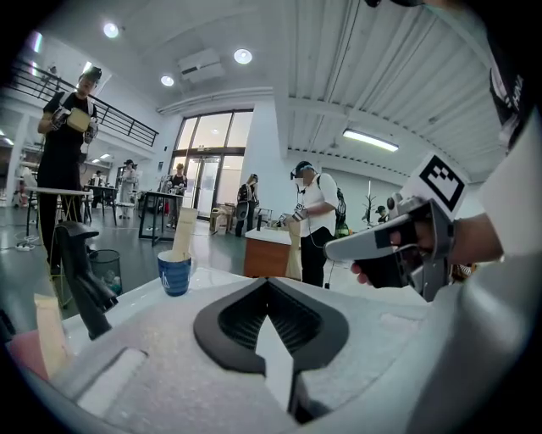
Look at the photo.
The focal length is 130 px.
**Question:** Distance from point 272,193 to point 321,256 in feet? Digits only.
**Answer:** 9.1

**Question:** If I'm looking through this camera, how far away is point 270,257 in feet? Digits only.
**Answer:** 3.5

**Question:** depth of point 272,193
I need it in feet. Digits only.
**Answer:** 12.0

